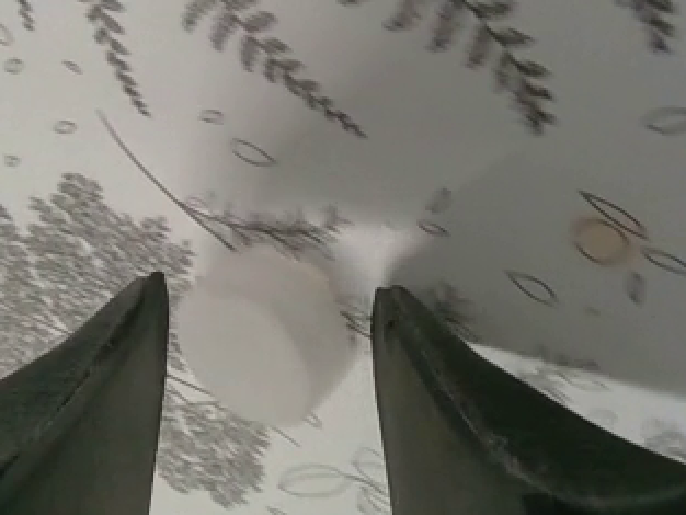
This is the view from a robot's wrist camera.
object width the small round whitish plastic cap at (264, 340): 0.033 metres.
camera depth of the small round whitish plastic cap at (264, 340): 0.157 metres.
